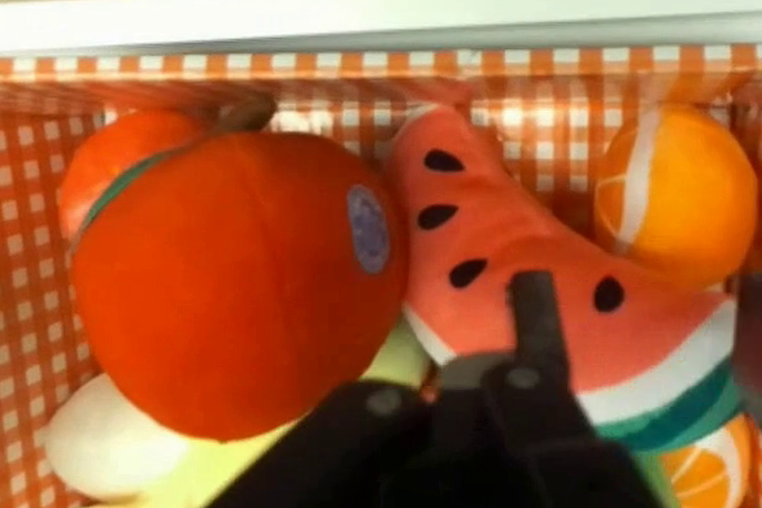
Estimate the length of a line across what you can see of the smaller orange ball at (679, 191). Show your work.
Actual size: about 4.7 cm
Opposite edges: (607, 147), (753, 237)
Apparent size = sqrt((753 - 607)^2 + (237 - 147)^2) = 172 px
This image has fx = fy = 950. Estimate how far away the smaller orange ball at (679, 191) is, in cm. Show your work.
Depth = focal length * actual size / apparent size = 950 * 4.7 / 172 = 26.0 cm
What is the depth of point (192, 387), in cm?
21.3
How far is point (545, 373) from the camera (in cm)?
12.8
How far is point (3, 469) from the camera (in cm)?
29.2
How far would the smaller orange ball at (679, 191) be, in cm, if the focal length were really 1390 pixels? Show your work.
Depth = focal length * actual size / apparent size = 1390 * 4.7 / 172 = 38.0 cm
